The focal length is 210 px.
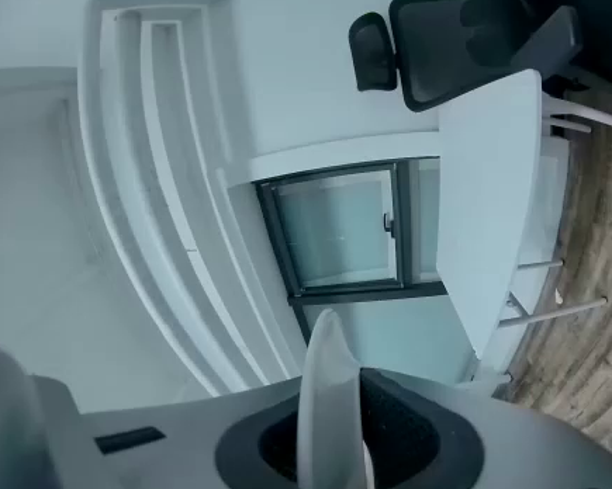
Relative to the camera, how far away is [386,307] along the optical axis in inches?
59.69

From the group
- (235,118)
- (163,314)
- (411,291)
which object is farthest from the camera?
(411,291)

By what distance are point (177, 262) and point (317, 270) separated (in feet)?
2.895

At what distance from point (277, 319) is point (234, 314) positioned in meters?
0.288

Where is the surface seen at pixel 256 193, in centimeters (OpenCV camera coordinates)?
(-30.9, -31.9, 134.9)

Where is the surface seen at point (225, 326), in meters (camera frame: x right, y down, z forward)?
(-0.530, 0.511, 1.312)

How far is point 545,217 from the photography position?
0.688 meters

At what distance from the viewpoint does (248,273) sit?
125.7 cm

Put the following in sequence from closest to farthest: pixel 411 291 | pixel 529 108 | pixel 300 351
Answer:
pixel 529 108
pixel 411 291
pixel 300 351

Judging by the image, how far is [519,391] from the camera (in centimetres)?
83.4

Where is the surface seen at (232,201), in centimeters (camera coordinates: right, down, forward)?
(-38.0, -22.2, 111.7)

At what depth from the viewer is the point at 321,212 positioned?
1.349m

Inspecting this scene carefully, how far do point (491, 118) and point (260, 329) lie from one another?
64.73 inches

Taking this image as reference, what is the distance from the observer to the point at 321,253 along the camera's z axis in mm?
1463

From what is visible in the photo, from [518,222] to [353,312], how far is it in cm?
142.7

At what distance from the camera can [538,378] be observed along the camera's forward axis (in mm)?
684

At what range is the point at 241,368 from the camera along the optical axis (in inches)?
48.56

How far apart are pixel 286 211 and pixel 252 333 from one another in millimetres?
849

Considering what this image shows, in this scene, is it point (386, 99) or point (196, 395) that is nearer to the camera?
point (386, 99)

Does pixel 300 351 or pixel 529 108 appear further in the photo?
pixel 300 351

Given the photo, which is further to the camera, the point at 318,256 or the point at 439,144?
the point at 318,256

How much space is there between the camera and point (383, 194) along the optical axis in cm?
120.9

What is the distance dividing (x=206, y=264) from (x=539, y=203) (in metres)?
1.812
